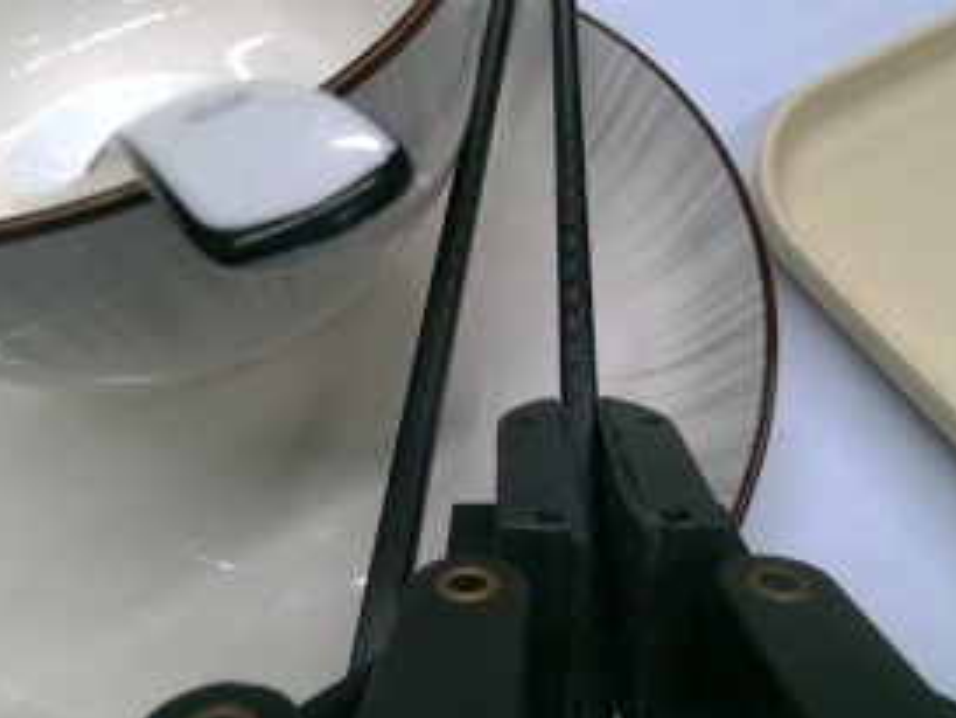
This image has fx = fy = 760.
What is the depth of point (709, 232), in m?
0.13
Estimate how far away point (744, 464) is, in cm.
10.3
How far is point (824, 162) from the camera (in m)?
0.17
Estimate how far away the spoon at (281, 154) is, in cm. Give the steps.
True size ≈ 1.6 cm
Edge pixels: (173, 209), (361, 115)
Size in pixels = √((361 - 173)² + (209 - 115)²) = 210 px
Depth = focal length · true size / size in pixels = 760 · 1.6 / 210 = 5.8 cm
